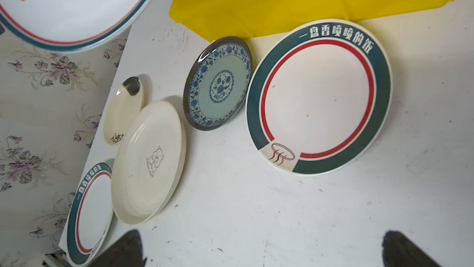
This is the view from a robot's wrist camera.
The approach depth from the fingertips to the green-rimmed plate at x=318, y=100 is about 20.2 centimeters.
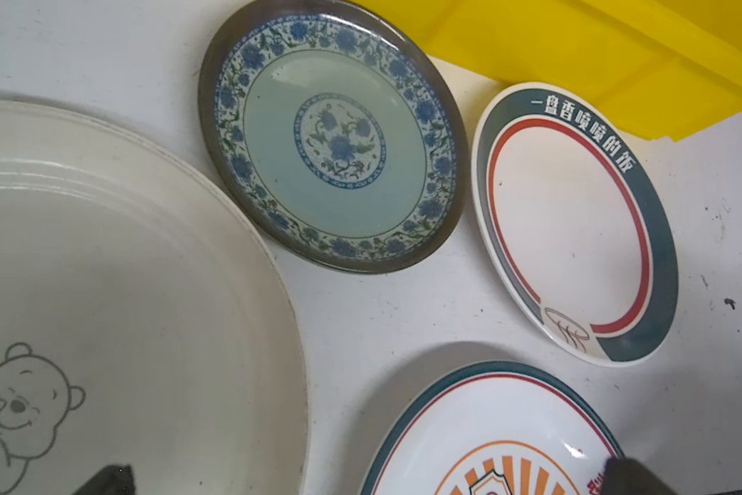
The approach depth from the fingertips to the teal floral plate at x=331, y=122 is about 19.2 centimeters.
